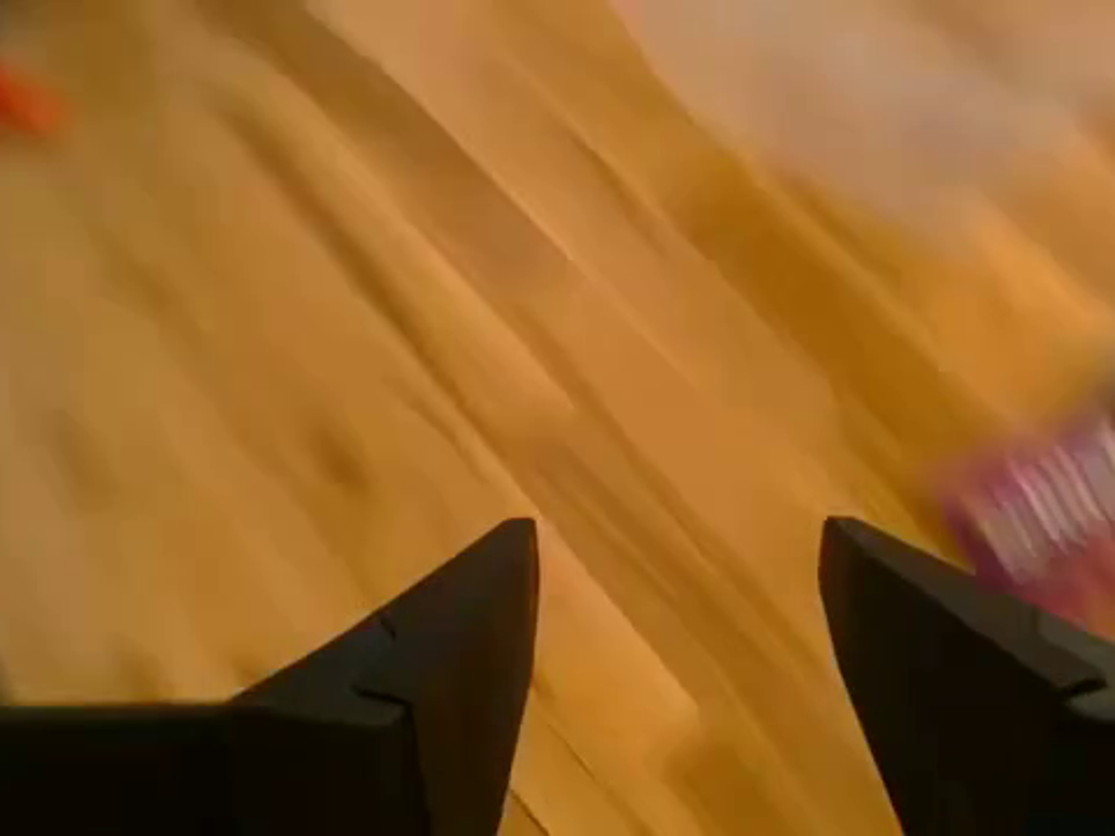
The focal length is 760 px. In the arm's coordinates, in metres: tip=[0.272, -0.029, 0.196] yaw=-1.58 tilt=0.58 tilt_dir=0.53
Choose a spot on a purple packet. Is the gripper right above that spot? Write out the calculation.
Purple packet: pixel (1058, 505)
Where the gripper would land: (810, 527)
Gap right in the image ≈ 0.090 m
Gap up in the image ≈ 0.009 m
Image right, in the arm's axes = (cos(yaw), sin(yaw)) = (cos(-1.58), sin(-1.58)) = (-0.009, -1.000)
Image up, in the arm's axes = (-sin(yaw), cos(yaw)) = (1.000, -0.009)
Move = gap right × image right + gap up × image up = 0.090 × (-0.009, -1.000) + 0.009 × (1.000, -0.009) = (0.008, -0.090) m
Target = tip + move = (0.272, -0.029) + (0.008, -0.090) = (0.280, -0.119) m
Distance to move = √(0.008² + (-0.090)²) = 0.090 m
Lined up (within 0.02 m)? 0.090 ≥ 0.02, so no
